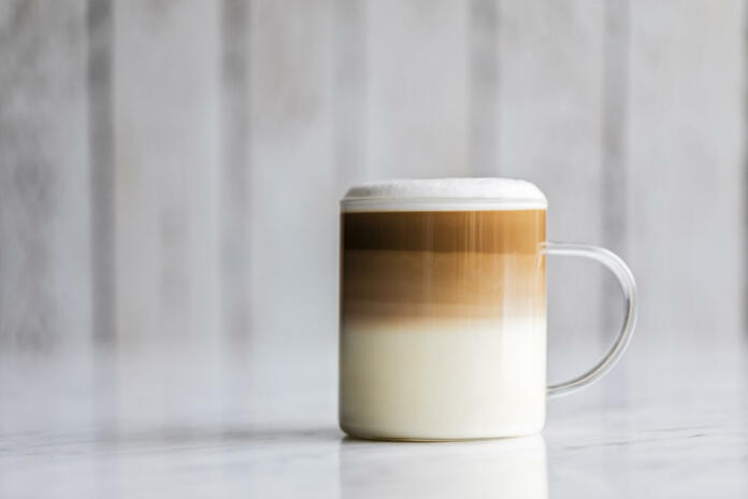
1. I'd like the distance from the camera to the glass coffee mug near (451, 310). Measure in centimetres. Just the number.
59.9
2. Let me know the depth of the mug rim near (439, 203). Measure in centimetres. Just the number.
59.7
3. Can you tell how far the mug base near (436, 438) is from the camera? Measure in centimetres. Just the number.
60.0
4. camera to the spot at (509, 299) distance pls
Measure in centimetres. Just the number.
60.8
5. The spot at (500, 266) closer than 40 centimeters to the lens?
no
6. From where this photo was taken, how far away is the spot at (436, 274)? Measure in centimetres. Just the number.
60.1
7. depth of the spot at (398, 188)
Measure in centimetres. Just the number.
60.1
